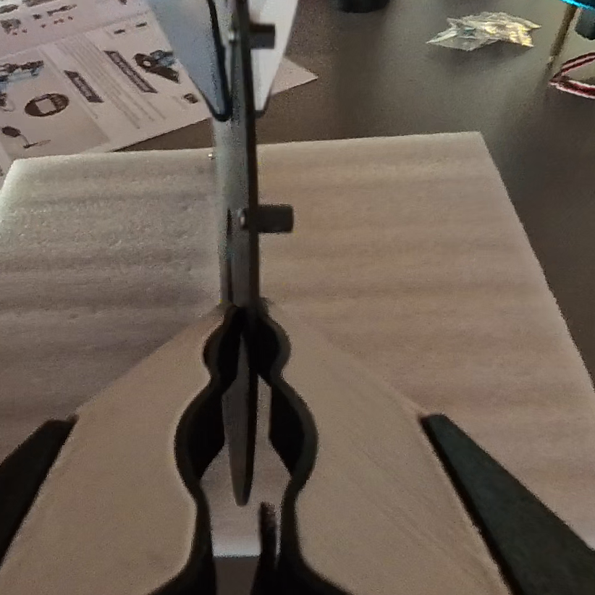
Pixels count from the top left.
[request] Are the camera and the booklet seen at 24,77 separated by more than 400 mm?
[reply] yes
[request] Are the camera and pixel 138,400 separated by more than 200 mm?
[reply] no
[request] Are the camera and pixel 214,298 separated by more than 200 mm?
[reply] yes
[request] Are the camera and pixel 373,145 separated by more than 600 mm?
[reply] no
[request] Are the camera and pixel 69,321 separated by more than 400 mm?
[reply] no
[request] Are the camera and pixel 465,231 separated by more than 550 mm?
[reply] no
